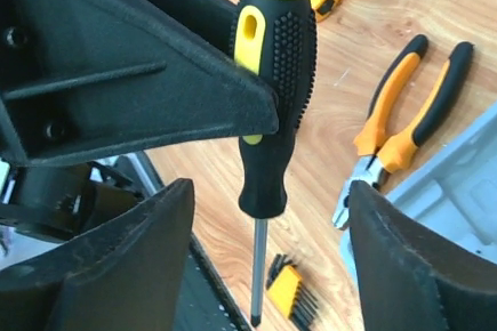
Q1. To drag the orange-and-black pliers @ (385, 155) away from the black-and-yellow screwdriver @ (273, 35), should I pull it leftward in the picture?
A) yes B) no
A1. B

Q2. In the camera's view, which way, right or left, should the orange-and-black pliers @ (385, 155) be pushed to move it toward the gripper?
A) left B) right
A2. A

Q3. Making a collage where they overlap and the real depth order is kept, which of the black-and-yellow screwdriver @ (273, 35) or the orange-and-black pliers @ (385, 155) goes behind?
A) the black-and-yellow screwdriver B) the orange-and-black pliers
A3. B

